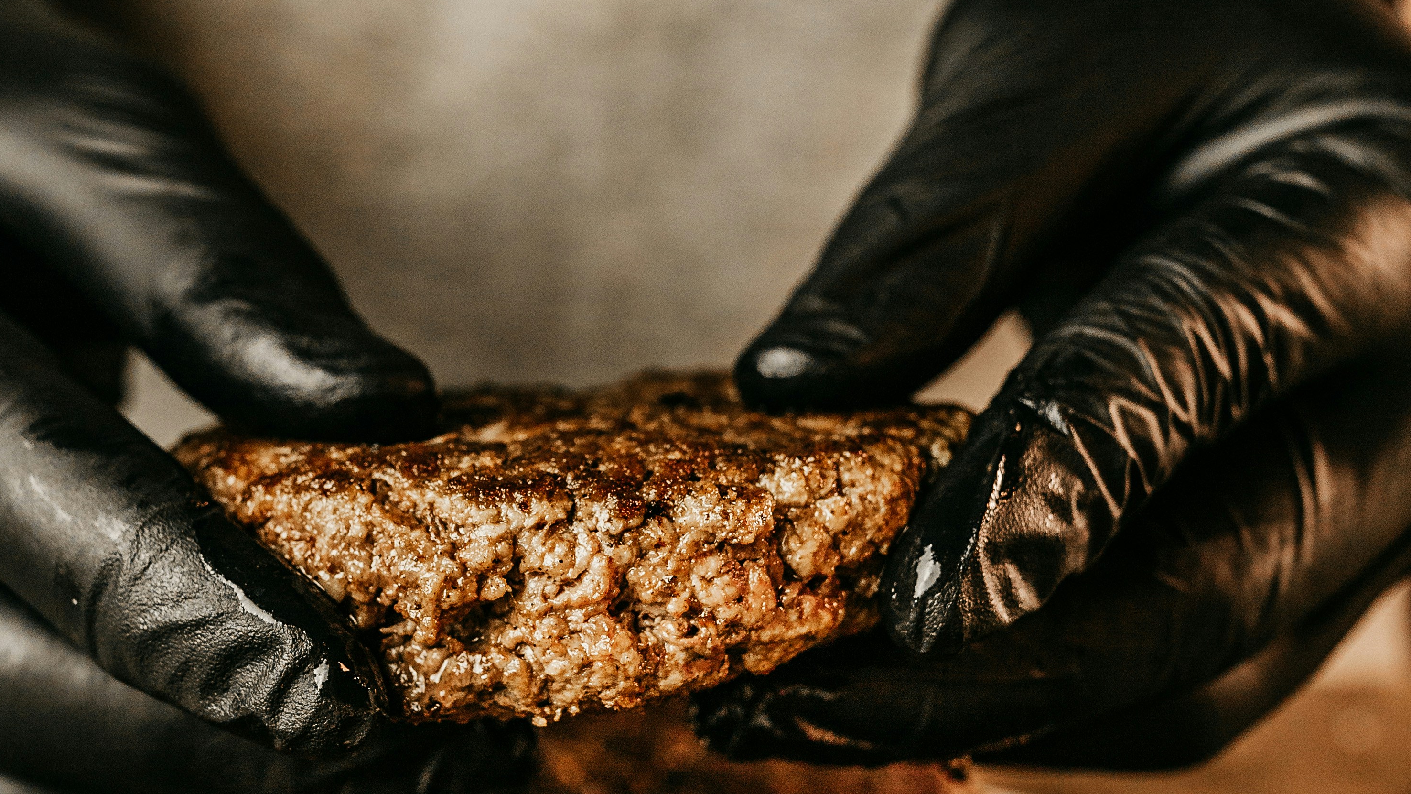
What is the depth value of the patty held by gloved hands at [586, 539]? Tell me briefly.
28.4 cm from the camera.
